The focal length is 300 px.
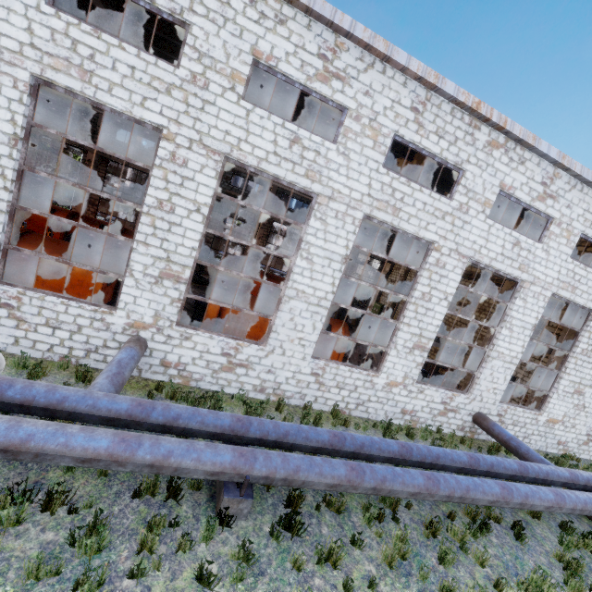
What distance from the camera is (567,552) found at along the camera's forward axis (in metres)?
7.87

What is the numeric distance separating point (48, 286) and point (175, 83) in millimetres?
8063

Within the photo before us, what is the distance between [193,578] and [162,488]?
170 centimetres

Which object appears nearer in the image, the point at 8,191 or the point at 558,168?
the point at 8,191

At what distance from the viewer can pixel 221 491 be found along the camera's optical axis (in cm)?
564

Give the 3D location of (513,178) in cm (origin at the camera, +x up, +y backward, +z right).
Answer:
(414, -1038, 764)

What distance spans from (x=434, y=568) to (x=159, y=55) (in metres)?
20.2

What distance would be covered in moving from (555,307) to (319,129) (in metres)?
14.9

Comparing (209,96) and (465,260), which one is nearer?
(209,96)

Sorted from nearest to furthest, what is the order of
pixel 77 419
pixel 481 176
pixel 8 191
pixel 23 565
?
pixel 23 565
pixel 77 419
pixel 8 191
pixel 481 176

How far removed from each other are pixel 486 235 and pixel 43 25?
1371 cm

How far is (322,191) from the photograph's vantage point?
895 cm

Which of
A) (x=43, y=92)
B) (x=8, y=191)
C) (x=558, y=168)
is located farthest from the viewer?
(x=43, y=92)

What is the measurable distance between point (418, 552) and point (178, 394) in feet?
22.5

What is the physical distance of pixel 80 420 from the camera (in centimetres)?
551

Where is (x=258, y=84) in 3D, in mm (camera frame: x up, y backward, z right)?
(8703, -12188, -1542)

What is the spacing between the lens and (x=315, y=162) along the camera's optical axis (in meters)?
8.71

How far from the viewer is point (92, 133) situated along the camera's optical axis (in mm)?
22203

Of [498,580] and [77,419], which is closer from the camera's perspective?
[77,419]

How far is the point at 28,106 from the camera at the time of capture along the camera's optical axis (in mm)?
7004

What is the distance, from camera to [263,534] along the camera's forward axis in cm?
552

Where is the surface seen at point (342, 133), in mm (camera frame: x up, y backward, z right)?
(4769, -8695, 1372)

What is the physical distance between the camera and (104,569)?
393cm
